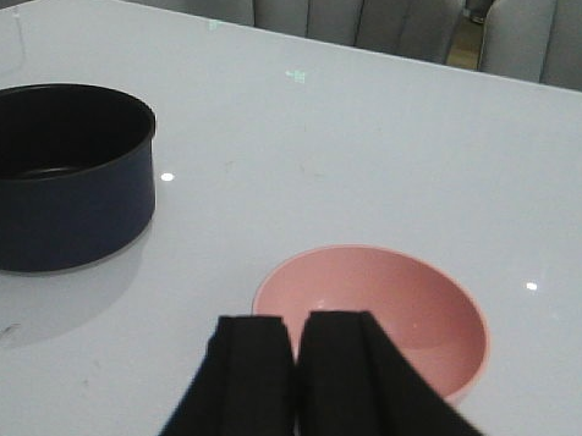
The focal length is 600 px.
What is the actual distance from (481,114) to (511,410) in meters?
0.46

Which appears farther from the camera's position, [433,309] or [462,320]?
[433,309]

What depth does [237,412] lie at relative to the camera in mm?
84

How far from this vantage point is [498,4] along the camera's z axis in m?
1.16

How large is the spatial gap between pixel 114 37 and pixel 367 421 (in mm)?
927

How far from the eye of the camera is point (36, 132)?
54.1cm

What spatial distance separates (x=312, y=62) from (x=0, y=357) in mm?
617

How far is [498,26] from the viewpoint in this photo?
1.16 metres

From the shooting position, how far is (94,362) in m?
0.39

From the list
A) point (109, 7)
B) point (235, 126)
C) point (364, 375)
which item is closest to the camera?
point (364, 375)

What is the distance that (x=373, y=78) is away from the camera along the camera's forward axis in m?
0.83

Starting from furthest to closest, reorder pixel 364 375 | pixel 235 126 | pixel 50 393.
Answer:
pixel 235 126 → pixel 50 393 → pixel 364 375

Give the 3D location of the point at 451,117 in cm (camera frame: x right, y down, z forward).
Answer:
(19.5, -12.2, 73.2)

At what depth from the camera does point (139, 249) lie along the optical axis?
482 millimetres

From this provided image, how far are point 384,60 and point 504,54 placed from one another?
41.8 centimetres

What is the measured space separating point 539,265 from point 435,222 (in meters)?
0.09

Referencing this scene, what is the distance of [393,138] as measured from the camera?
2.227 ft

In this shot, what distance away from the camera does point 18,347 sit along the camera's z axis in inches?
15.44

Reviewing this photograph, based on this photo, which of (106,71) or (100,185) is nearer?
(100,185)

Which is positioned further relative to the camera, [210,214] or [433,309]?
[210,214]

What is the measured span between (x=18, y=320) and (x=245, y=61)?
1.805ft

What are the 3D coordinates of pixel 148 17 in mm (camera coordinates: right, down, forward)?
(-241, -339, 1005)

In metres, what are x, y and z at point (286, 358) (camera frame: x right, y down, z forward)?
(-0.001, 0.022, 0.097)
